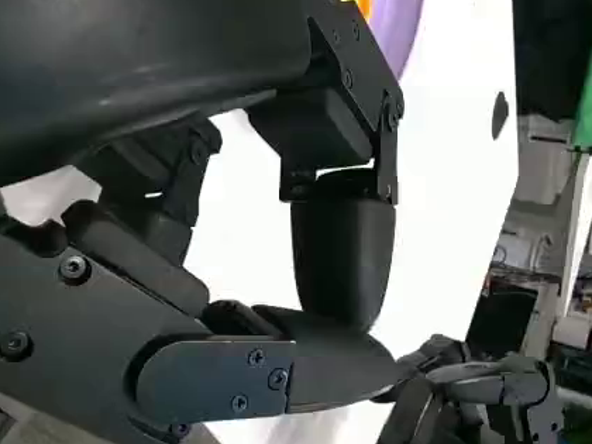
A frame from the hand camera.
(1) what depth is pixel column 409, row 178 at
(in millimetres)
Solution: 427
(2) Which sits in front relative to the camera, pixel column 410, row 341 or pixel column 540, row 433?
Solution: pixel column 540, row 433
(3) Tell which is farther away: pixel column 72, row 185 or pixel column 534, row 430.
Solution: pixel column 534, row 430
